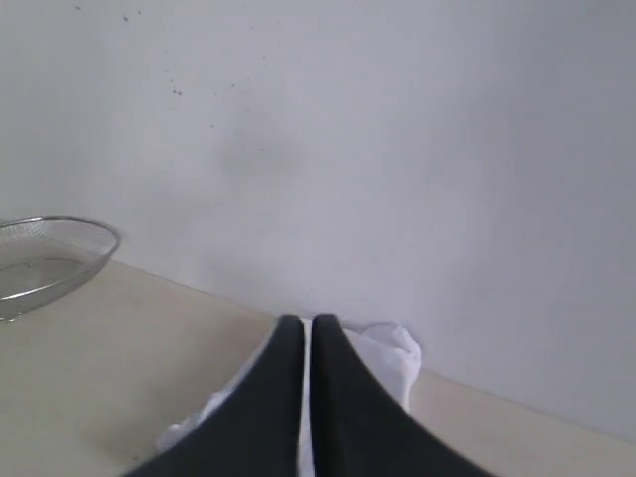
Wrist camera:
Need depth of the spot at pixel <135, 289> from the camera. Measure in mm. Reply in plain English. In this image, the depth of the spot at pixel <135, 289> is roughly 807 mm.
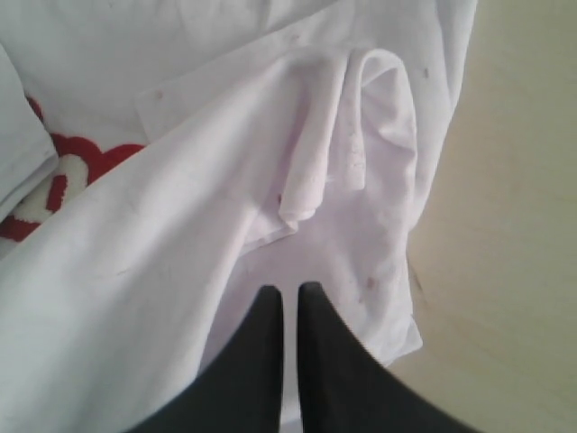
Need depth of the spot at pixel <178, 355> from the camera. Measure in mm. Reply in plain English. In this image, the depth of the spot at pixel <178, 355> is roughly 187 mm.
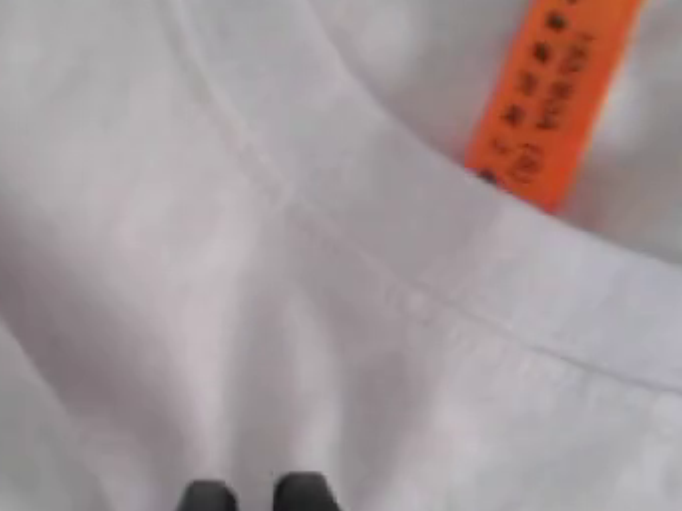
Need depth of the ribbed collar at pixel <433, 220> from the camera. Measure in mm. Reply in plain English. In this image, the depth of the ribbed collar at pixel <433, 220> is roughly 150 mm.
